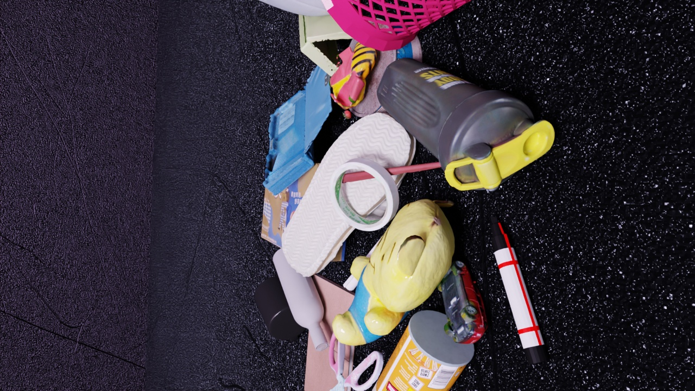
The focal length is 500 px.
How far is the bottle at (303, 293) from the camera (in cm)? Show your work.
Opposite edges: (280, 248), (320, 351)
True span across the view ≈ 18.4 cm
Apparent span = √((320 - 280)² + (351 - 248)²) = 110 px
Depth = focal length · true span / apparent span = 500 · 18.4 / 110 = 83.6 cm
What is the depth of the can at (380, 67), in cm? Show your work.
Opposite edges: (416, 36), (358, 117)
True span across the view ≈ 13.6 cm
Apparent span = √((416 - 358)² + (117 - 36)²) = 100 px
Depth = focal length · true span / apparent span = 500 · 13.6 / 100 = 68.0 cm
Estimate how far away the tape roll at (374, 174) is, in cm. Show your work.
Opposite edges: (365, 158), (365, 231)
True span across the view ≈ 9.0 cm
Apparent span = 231 - 158 = 73 px
Depth = focal length · true span / apparent span = 500 · 9.0 / 73 = 61.6 cm
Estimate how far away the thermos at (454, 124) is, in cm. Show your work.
Opposite edges: (395, 60), (501, 183)
True span across the view ≈ 17.1 cm
Apparent span = √((501 - 395)² + (183 - 60)²) = 162 px
Depth = focal length · true span / apparent span = 500 · 17.1 / 162 = 52.8 cm
